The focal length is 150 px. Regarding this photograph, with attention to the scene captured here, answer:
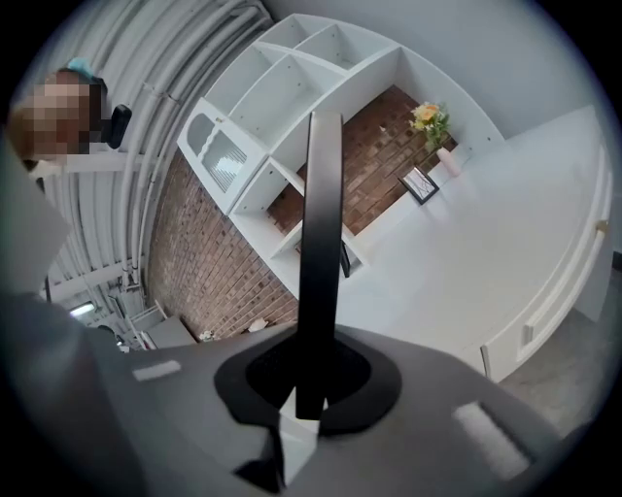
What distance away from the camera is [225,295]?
109.7 centimetres

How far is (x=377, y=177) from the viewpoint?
24.65 inches

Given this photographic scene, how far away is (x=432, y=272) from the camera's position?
0.667 feet

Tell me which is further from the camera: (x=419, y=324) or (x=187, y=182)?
(x=187, y=182)

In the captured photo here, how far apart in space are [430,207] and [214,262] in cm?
137.0

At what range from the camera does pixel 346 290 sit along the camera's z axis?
412mm

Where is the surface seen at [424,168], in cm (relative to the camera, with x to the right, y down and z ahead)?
(53.6, -38.9, 55.1)

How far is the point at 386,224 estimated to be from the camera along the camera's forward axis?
58.7 centimetres

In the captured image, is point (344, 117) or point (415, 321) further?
point (344, 117)

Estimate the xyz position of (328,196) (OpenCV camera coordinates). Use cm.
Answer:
(0.9, -2.9, 7.8)

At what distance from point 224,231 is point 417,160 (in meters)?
1.23

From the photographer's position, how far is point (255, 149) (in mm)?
431

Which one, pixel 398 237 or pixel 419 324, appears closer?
pixel 419 324

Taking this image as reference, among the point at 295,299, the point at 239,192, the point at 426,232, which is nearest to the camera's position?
the point at 426,232

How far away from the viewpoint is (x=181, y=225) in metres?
1.09

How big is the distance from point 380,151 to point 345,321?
2.422 ft

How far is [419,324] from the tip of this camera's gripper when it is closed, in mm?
146

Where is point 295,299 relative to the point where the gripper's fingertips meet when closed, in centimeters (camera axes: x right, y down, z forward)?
(-9.7, 26.7, 80.2)

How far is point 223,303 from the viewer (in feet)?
3.73

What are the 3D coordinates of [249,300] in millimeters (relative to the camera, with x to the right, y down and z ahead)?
(-474, 385, 1028)

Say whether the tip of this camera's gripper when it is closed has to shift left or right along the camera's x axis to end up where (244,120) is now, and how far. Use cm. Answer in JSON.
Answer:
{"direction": "left", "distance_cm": 30.0}

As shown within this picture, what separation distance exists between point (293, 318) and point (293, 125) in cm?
104.6

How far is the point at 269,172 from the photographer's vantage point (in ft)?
1.61

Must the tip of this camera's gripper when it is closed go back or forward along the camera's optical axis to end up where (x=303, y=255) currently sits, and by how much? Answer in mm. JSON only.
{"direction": "back", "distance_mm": 29}

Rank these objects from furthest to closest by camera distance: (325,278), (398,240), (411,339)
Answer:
(398,240) > (411,339) > (325,278)

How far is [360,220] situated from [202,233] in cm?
116.0

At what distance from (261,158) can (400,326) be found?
564 millimetres
